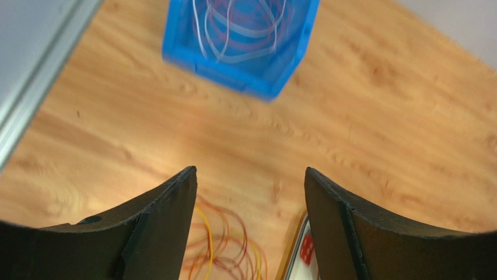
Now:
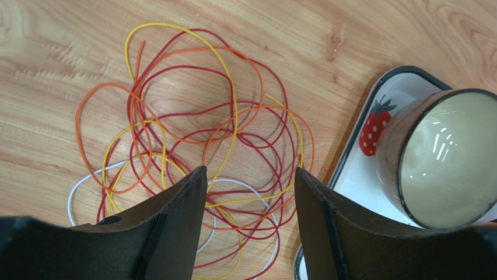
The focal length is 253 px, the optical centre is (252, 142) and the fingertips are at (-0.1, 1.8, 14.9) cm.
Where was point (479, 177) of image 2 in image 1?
out of view
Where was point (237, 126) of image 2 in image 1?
[212, 253]
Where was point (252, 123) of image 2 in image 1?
[223, 250]
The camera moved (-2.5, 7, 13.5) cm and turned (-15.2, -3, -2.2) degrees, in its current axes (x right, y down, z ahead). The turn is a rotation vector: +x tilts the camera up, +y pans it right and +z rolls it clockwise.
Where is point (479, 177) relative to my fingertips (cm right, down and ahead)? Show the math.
In image 1: out of view, so can't triangulate
Depth by eye ≈ 24.8 cm
Right of the camera ≈ 22.6 cm
Down from the camera ≈ 3.5 cm
From the fingertips = (right, down, depth) − fingertips = (22.6, 3.5, 24.8) − (-0.1, 1.8, 14.9) = (22.7, 1.7, 9.9) cm
Between the fingers? no
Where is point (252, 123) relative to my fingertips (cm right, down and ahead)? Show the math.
In image 1: (223, 250)
Lens distortion: small
Corrected for the turn = (223, 250) rotated by (15.2, 3, 2.2) degrees = (235, 176)
Disparity in y = 176 − 123 = 53 px
Pixels from centre = 176 − 142 = 34 px
Depth = (focal length × move down − pixels from centre × move ahead) ÷ disparity = (253 × 7 − 34 × 13.5) ÷ 53 = (1771 − 459) ÷ 53 = 1312 ÷ 53 = 24.8 cm
Right of the camera = (x − centre x) × depth ÷ focal length = (252 − 252) × 24.8 ÷ 253 = 0.0 cm
Down from the camera = (y − centre y) × depth ÷ focal length = (123 − 142) × 24.8 ÷ 253 = -1.9 cm
From the fingertips = (right, down, depth) − fingertips = (0.0, -1.9, 24.8) − (-0.1, 1.8, 14.9) = (0.1, -3.7, 9.9) cm
Between the fingers? no
